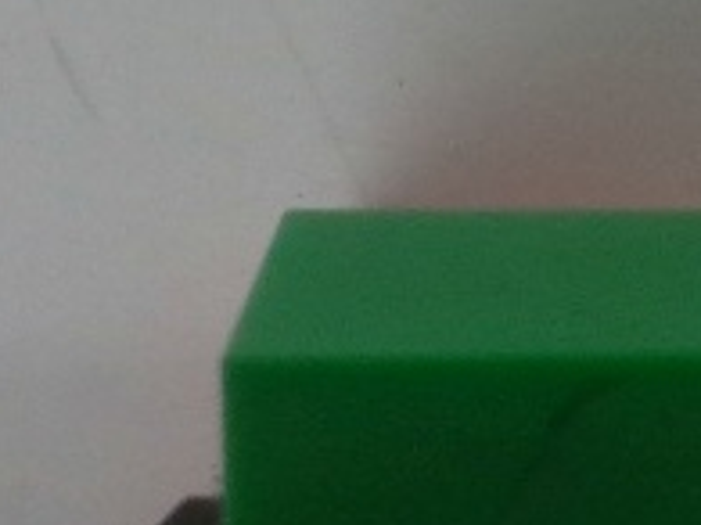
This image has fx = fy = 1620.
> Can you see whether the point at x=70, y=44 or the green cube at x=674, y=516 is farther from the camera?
The point at x=70, y=44
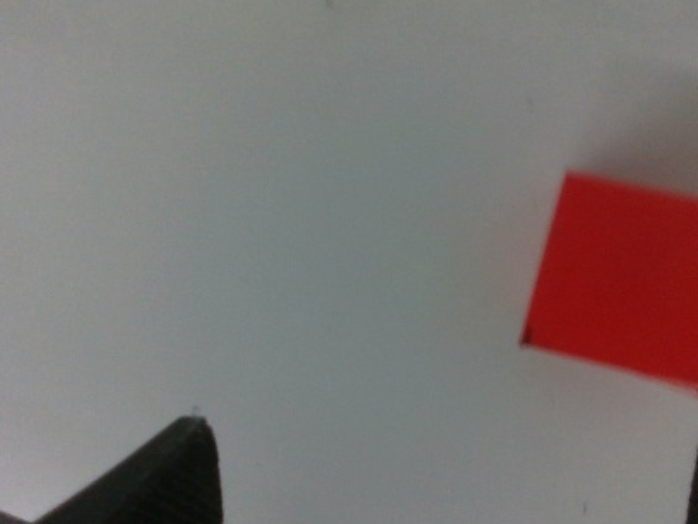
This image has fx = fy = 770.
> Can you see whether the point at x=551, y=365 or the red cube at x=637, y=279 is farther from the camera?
The point at x=551, y=365
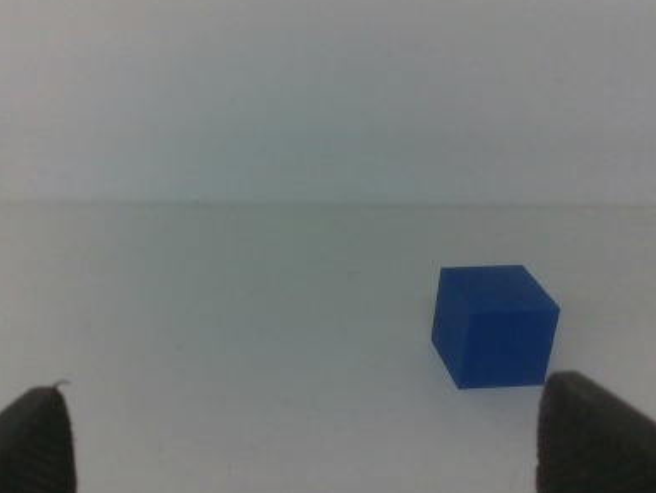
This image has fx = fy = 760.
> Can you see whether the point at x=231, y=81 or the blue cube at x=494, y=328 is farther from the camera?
The point at x=231, y=81
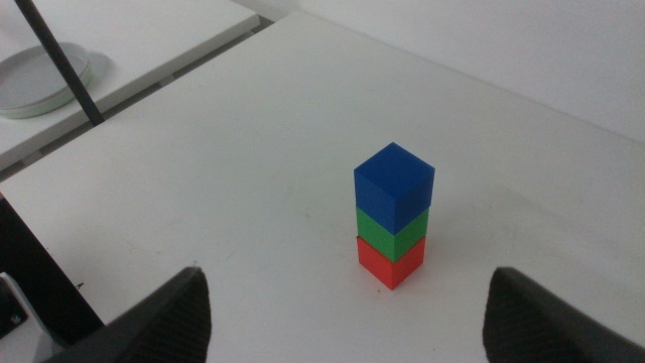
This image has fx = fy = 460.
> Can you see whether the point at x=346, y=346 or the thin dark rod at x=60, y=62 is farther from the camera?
The thin dark rod at x=60, y=62
